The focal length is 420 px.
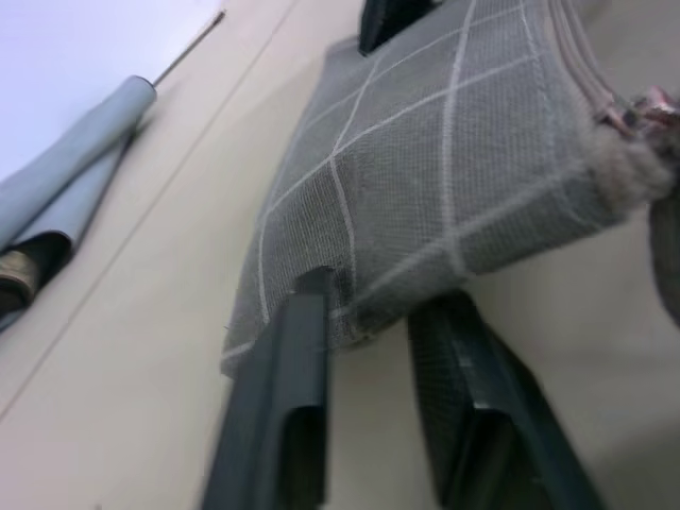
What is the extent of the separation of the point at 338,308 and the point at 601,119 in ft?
0.19

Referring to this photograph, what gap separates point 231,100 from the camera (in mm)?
377

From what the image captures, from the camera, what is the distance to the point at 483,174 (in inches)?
2.75

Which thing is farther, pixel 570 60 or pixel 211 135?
pixel 211 135

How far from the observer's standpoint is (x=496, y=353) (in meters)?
0.07

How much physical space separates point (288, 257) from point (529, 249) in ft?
0.22

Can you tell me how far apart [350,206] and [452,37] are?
5.6 cm

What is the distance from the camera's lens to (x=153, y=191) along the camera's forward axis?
13.56 inches

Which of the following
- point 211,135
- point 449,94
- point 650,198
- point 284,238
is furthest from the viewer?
point 211,135

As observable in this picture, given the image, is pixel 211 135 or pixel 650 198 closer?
pixel 650 198

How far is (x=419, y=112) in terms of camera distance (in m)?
0.09

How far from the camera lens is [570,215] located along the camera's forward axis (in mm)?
61

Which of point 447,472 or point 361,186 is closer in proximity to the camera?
point 447,472

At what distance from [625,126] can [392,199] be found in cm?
4.1

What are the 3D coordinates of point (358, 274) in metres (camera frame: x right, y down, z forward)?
(0.004, 0.004, 0.091)

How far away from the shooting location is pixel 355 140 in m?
0.11

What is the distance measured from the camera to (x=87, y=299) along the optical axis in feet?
0.95

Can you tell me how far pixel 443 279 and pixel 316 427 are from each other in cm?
3.2

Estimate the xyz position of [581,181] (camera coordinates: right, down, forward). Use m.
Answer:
(0.035, -0.011, 0.059)

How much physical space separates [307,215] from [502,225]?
61 mm

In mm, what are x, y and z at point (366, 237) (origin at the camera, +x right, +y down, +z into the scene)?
(6, -4, 93)

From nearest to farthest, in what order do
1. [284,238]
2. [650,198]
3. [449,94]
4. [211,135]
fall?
[650,198] < [449,94] < [284,238] < [211,135]

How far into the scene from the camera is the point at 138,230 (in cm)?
31.4
